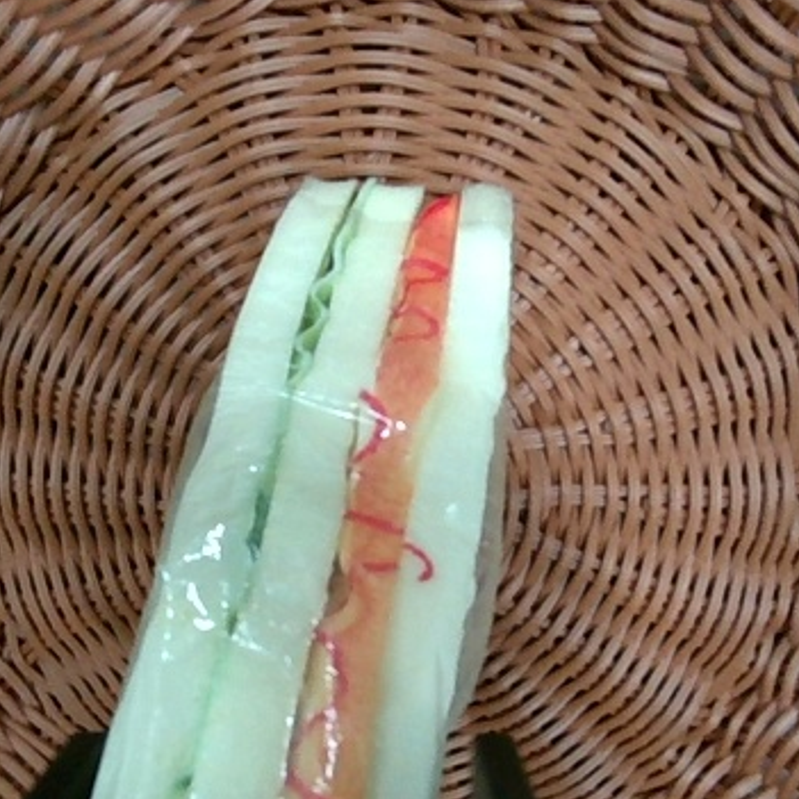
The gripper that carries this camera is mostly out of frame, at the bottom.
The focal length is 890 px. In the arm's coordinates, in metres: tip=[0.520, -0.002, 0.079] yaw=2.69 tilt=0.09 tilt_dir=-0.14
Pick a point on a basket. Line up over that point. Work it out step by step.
Basket: at (768, 497)
Going straight down, the gripper lands at: (298, 767)
Error right in the picture ~ 0.105 m
Error up in the picture ~ 0.039 m
Picture right, in the arm's axes = (cos(yaw), sin(yaw)) = (cos(2.69), sin(2.69)) = (-0.900, 0.436)
Picture up, in the arm's axes = (-sin(yaw), cos(yaw)) = (-0.436, -0.900)
Move = error right * picture right + error up * picture up = 0.105 * (-0.900, 0.436) + 0.039 * (-0.436, -0.900) = (-0.112, 0.011) m
Goal = tip + move = (0.520, -0.002) + (-0.112, 0.011) = (0.408, 0.009) m
Distance to move = sqrt((-0.112)**2 + 0.011**2) = 0.113 m
Lined up before moving (within 0.02 m)? 0.113 >= 0.02, so no
